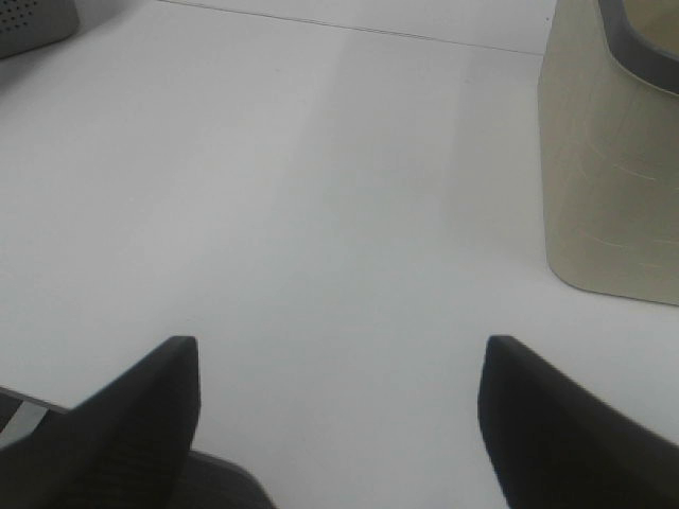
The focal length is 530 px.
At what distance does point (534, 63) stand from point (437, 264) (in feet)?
1.12

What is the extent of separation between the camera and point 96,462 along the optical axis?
0.07 m

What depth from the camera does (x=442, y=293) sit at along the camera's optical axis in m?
0.43

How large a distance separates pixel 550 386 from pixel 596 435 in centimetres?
1.5

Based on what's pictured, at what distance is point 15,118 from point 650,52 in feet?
1.86

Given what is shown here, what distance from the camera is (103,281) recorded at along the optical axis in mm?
425

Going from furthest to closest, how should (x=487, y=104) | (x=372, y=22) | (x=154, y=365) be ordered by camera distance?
1. (x=372, y=22)
2. (x=487, y=104)
3. (x=154, y=365)

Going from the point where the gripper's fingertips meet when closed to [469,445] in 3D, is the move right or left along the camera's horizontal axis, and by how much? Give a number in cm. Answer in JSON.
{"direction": "right", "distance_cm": 8.5}

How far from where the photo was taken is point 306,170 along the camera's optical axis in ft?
1.69

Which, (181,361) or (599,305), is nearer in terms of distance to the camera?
(181,361)

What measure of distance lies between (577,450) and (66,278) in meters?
0.43

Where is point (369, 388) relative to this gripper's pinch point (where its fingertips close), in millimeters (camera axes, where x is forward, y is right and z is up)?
(253, 21, -76)

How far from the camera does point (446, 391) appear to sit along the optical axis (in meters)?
0.37

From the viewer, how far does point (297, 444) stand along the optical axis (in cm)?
34.9

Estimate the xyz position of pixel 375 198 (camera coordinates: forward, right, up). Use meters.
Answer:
(0.493, 0.033, 0.035)

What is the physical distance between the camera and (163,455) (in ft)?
0.32

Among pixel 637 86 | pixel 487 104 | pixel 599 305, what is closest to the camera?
pixel 637 86

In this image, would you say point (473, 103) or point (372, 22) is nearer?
point (473, 103)

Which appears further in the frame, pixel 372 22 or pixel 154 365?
pixel 372 22

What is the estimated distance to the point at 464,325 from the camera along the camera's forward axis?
40.8cm

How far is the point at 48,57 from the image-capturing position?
24.57 inches

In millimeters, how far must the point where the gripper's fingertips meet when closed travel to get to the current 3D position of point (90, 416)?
54

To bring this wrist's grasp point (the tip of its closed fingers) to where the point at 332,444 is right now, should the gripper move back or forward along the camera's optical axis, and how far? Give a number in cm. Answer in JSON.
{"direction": "forward", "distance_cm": 22.9}

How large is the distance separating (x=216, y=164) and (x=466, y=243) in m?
0.25

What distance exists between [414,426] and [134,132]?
1.295 feet

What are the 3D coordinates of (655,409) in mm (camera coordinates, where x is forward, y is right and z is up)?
(366, 215, -119)

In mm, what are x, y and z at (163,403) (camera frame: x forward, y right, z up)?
(98, -32, -31)
